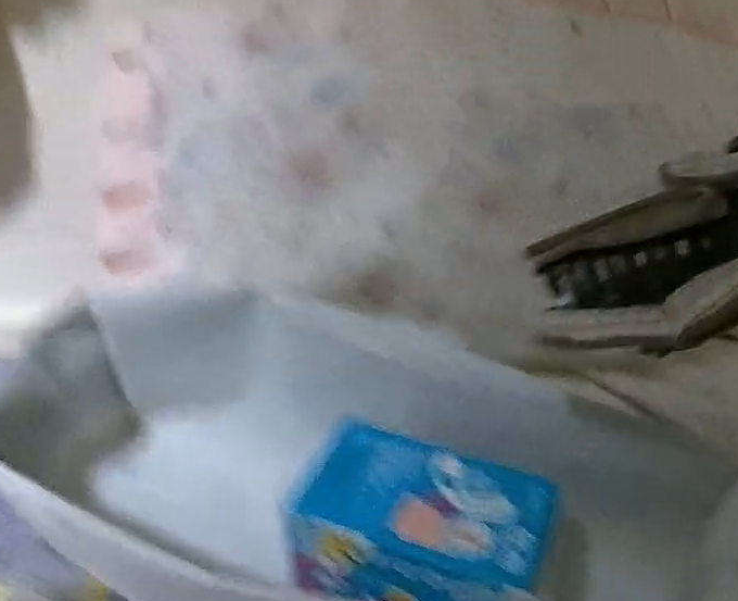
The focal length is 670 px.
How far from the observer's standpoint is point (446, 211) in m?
0.376

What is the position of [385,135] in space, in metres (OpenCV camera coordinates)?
(0.009, -0.095, 0.373)

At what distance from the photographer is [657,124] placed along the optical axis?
39.2cm

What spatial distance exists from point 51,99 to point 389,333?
0.350 meters

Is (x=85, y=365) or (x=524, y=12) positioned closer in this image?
(x=85, y=365)

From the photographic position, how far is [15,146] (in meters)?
0.478

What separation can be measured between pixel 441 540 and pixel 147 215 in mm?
311

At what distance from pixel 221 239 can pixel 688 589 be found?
307 mm

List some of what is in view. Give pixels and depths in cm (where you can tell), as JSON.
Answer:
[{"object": "white bin", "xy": [192, 536], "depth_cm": 32.8}, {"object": "clip", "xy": [691, 264]}, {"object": "blue carton", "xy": [425, 520], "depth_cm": 23.9}]

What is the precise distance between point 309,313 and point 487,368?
0.094 meters

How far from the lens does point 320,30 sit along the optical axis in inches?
15.66

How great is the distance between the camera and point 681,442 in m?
0.248

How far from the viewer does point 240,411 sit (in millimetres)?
370

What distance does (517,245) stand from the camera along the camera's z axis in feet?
1.260

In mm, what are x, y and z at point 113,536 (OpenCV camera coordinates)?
(-93, 79, 216)

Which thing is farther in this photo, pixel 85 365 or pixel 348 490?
pixel 85 365

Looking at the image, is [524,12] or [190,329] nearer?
[190,329]

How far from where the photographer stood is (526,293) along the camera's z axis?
39.1 centimetres
